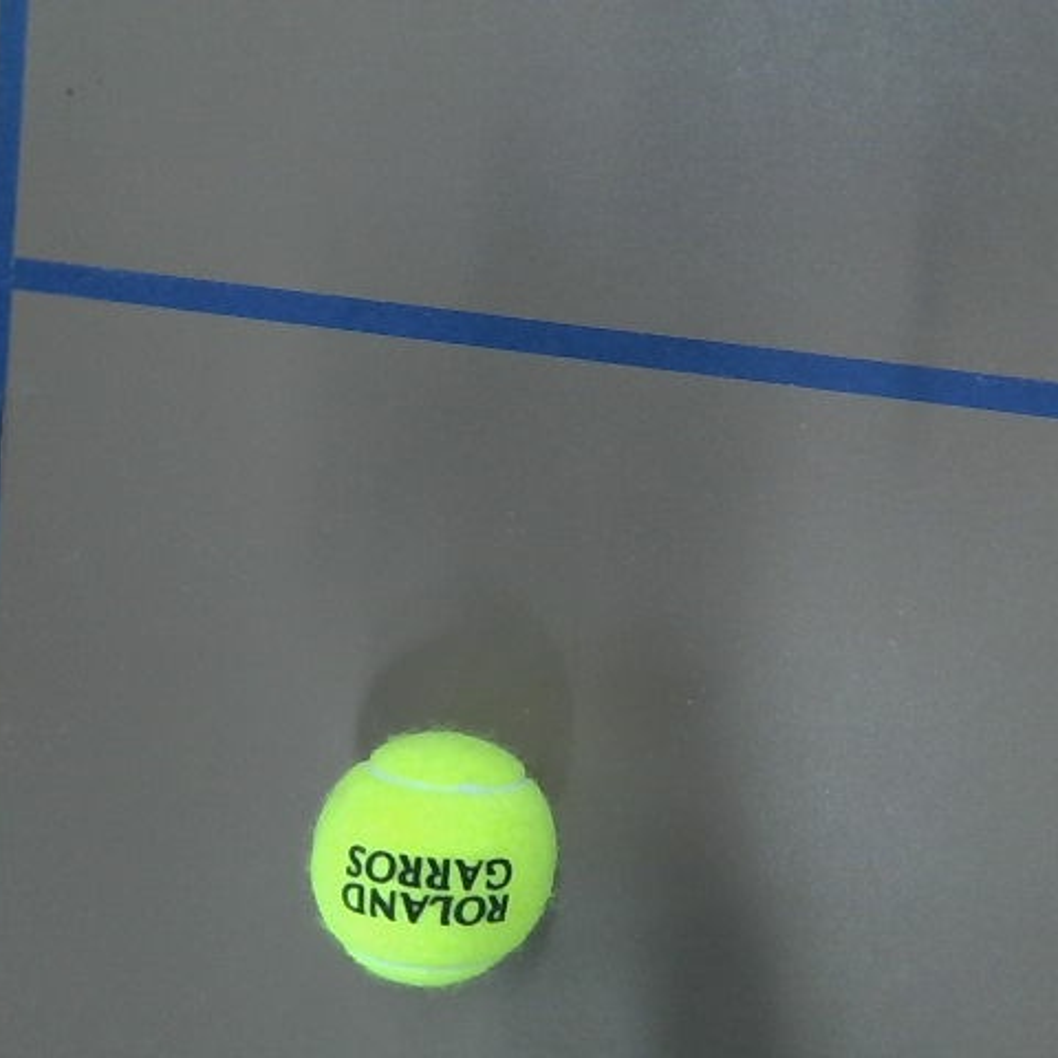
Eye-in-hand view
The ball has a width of 2.6 inches.
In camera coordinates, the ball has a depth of 10.5 inches.
